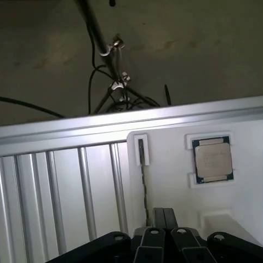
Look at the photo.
How far is the spot at pixel (x=136, y=65) from me, looking through this camera? Use millimetres. Roughly is fine. Answer: Approximately 1134 mm
Quick one: depth of the square silver chip at (x=212, y=160)? Use millimetres. Roughly is fine. Answer: Approximately 245 mm
Where along the depth axis is the white tray at (x=246, y=203), counting from the camera? Use millimetres. Roughly is fine. Answer: Approximately 255 mm
What's the camera's distance to the spot at pixel (x=98, y=185)? Use millimetres. Roughly is fine. Answer: Approximately 275 mm
Please verify whether the lens is less than 100 mm from the thin dark board at (x=143, y=181). Reply YES or NO. Answer: NO
Estimate the camera's range to the spot at pixel (x=121, y=80). Use millimetres. Roughly is fine. Answer: Approximately 736 mm
